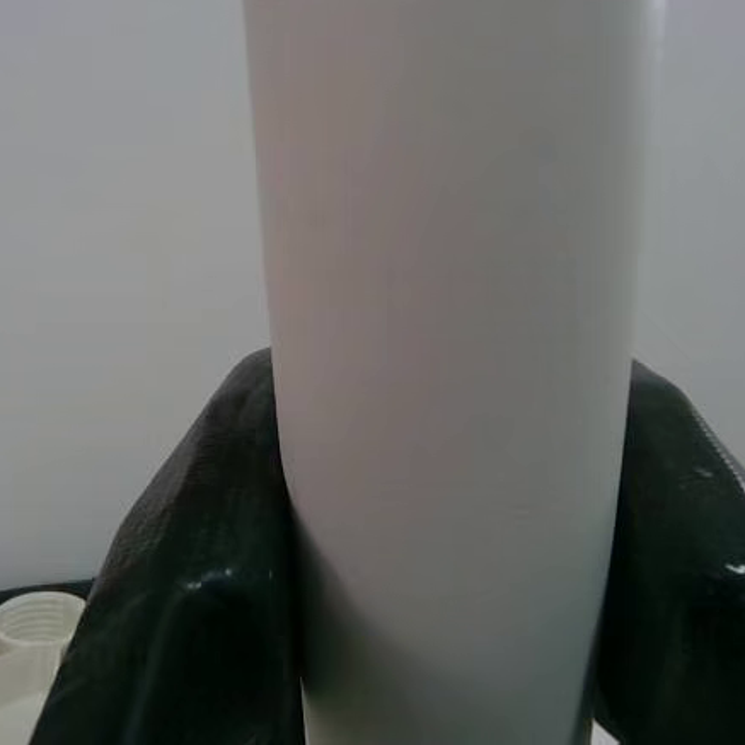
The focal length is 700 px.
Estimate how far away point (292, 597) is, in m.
0.07
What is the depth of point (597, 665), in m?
0.07
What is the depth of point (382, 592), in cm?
6.0
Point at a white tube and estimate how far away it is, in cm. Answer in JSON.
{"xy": [445, 314], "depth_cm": 5.5}
